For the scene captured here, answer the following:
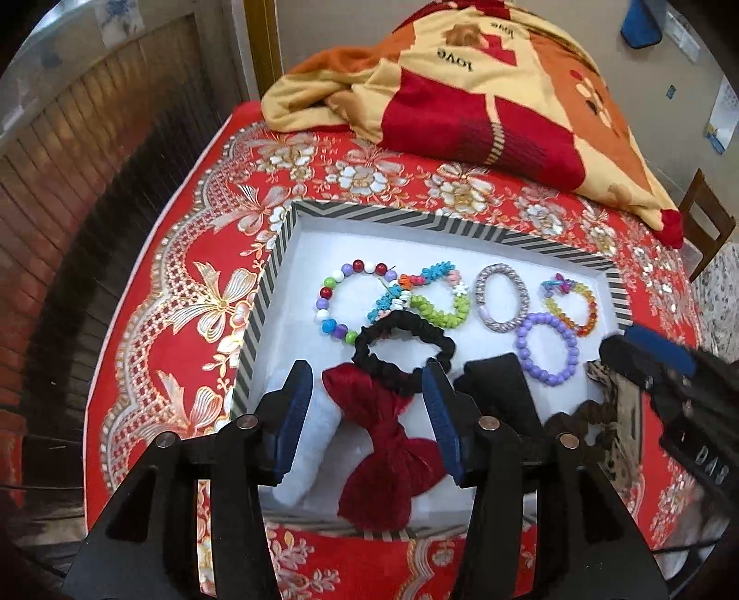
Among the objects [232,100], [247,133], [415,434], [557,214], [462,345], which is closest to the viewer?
[415,434]

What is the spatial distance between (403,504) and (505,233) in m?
0.220

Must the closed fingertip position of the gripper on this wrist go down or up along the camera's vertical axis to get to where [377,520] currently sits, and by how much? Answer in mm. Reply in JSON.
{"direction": "down", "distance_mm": 87}

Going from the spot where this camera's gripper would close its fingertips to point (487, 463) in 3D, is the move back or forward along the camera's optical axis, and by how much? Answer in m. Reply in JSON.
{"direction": "back", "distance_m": 0.066}

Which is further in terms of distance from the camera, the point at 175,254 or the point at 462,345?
the point at 175,254

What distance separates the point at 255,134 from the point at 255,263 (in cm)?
21.7

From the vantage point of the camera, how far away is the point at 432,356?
0.664 feet

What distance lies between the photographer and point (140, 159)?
0.923 ft

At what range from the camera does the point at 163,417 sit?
170mm

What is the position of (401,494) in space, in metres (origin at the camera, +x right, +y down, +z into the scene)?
(0.021, 0.114, 0.140)

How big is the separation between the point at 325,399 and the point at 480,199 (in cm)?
25.6

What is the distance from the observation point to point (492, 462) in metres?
0.060

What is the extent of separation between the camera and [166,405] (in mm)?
175

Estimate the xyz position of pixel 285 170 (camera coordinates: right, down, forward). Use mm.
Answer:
(-89, -146, 282)

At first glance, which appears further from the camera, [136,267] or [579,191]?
[579,191]

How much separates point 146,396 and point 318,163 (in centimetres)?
28.9

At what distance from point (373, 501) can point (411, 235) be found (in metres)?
0.201

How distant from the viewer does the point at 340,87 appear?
29.6cm

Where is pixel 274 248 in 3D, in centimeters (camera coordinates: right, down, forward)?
(-6.5, -3.9, 19.2)

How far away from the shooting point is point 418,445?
0.164m

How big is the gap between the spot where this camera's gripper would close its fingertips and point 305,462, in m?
0.063

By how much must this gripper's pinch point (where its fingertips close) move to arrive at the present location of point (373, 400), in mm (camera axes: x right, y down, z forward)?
(5, 24, 34)

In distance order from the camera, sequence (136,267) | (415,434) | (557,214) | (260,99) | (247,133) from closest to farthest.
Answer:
(415,434) < (136,267) < (557,214) < (247,133) < (260,99)

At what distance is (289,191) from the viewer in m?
0.268

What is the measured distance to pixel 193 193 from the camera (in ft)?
0.876

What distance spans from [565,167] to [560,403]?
0.285 m

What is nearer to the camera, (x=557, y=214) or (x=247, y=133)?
(x=557, y=214)
